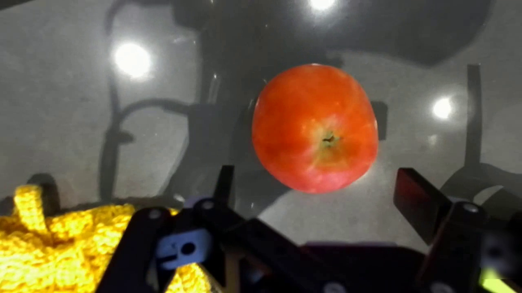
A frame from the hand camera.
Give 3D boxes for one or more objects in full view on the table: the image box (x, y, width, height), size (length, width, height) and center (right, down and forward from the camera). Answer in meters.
- red tomato: [252, 64, 126, 129]; [0.076, 0.071, 0.085]; [0.029, -0.014, 0.206] m

